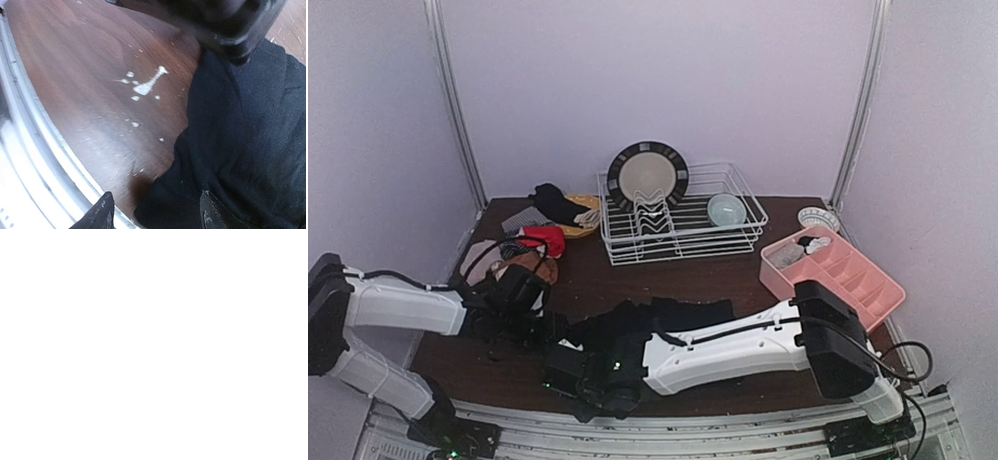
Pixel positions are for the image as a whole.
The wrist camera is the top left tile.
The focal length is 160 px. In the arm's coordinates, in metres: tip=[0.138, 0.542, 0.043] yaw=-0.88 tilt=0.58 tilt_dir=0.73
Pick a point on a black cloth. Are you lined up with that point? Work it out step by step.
Black cloth: at (239, 143)
Spot straight below the gripper: (158, 188)
Offset right in the image: about 0.068 m
Offset up in the image: about 0.033 m
Image right, in the arm's axes = (cos(yaw), sin(yaw)) = (cos(-0.88), sin(-0.88)) = (0.637, -0.771)
Image up, in the arm's axes = (-sin(yaw), cos(yaw)) = (0.771, 0.637)
Move = offset right * image right + offset up * image up = 0.068 * (0.637, -0.771) + 0.033 * (0.771, 0.637) = (0.069, -0.031) m
New position = tip + move = (0.138, 0.542) + (0.069, -0.031) = (0.207, 0.511) m
Length of the move = sqrt(0.069^2 + (-0.031)^2) = 0.076 m
Lined up (within 0.02 m)? 0.076 >= 0.02, so no
